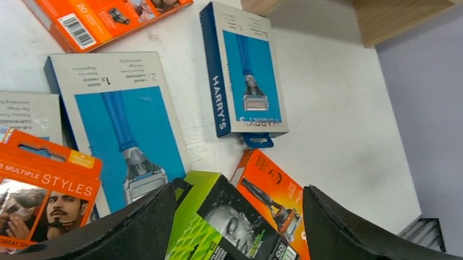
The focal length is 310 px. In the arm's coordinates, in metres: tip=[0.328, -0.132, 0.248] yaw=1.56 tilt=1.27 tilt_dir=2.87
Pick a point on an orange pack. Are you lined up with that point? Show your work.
Orange pack: pixel (273, 194)
Spot straight below the gripper: (107, 218)
Gap right in the image ≈ 0.215 m
Gap up in the image ≈ 0.047 m
Image right, in the arm's axes = (cos(yaw), sin(yaw)) = (cos(1.56), sin(1.56)) = (0.011, 1.000)
Image up, in the arm's axes = (-sin(yaw), cos(yaw)) = (-1.000, 0.011)
Move = gap right × image right + gap up × image up = 0.215 × (0.011, 1.000) + 0.047 × (-1.000, 0.011) = (-0.045, 0.216) m
Target = tip + move = (0.328, -0.132) + (-0.045, 0.216) = (0.283, 0.084) m
Distance to move = √((-0.045)² + 0.216²) = 0.221 m
Lined up (within 0.02 m)? 0.221 ≥ 0.02, so no
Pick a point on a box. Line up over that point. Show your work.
Box: pixel (90, 5)
Spot straight below the gripper: (107, 218)
Gap right in the image ≈ -0.056 m
Gap up in the image ≈ 0.216 m
Image right, in the arm's axes = (cos(yaw), sin(yaw)) = (cos(1.56), sin(1.56)) = (0.011, 1.000)
Image up, in the arm's axes = (-sin(yaw), cos(yaw)) = (-1.000, 0.011)
Move = gap right × image right + gap up × image up = -0.056 × (0.011, 1.000) + 0.216 × (-1.000, 0.011) = (-0.217, -0.054) m
Target = tip + move = (0.328, -0.132) + (-0.217, -0.054) = (0.111, -0.186) m
Distance to move = √((-0.217)² + (-0.054)²) = 0.224 m
Already lined up (within 0.02 m)? 0.224 ≥ 0.02, so no
